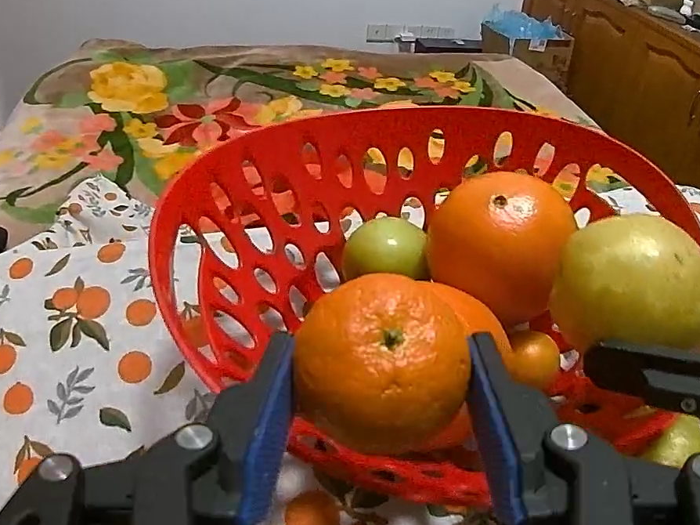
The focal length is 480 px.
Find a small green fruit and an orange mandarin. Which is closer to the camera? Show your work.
Small green fruit: pixel (386, 249), depth: about 25.2 cm
Orange mandarin: pixel (382, 363), depth: about 9.7 cm
Comparison: 9.7 < 25.2
Answer: orange mandarin
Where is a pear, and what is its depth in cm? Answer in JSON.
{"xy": [636, 284], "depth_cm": 13.4}
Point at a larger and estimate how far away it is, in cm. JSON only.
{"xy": [499, 241], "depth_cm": 21.0}
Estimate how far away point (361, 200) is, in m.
0.290
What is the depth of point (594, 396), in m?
0.191
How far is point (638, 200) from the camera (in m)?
0.400
